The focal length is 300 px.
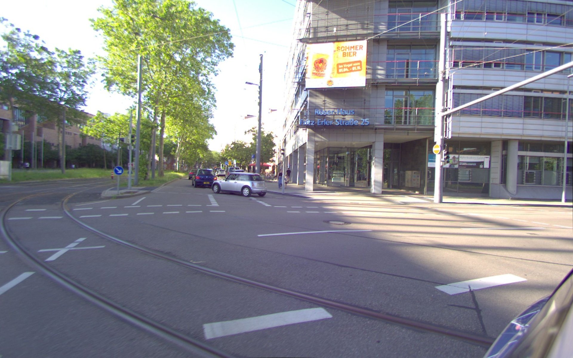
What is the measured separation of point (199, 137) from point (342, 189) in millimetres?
34456

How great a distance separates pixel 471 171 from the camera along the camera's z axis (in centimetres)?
2312

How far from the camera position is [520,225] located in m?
9.10

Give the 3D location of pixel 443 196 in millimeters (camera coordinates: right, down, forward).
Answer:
(11761, 1456, 21672)

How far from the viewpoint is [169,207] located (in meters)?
10.8

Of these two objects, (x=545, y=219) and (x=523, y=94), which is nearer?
(x=545, y=219)

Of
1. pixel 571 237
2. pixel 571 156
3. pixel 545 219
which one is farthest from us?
pixel 571 156

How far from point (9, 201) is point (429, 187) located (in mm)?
25372

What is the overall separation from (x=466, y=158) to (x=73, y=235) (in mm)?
25356

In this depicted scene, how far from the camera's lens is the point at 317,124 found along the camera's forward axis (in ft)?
72.9

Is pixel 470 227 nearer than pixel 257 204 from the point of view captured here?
Yes

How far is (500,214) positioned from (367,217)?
6822 mm

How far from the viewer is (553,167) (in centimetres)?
2751

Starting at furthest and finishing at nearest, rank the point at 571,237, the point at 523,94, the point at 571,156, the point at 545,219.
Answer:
the point at 571,156, the point at 523,94, the point at 545,219, the point at 571,237

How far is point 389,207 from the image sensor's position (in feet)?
45.9

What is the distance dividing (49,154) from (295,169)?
7601cm

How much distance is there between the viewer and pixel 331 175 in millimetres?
33468

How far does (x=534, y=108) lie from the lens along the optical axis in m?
21.2

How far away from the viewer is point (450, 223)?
908 cm

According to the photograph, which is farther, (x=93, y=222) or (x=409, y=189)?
(x=409, y=189)

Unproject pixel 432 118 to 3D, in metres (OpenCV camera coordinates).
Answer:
(11.62, -4.25, 22.97)

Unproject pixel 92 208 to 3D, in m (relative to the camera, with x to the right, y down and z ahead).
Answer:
(-6.69, 1.12, 10.41)

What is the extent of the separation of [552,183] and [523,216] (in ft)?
49.2
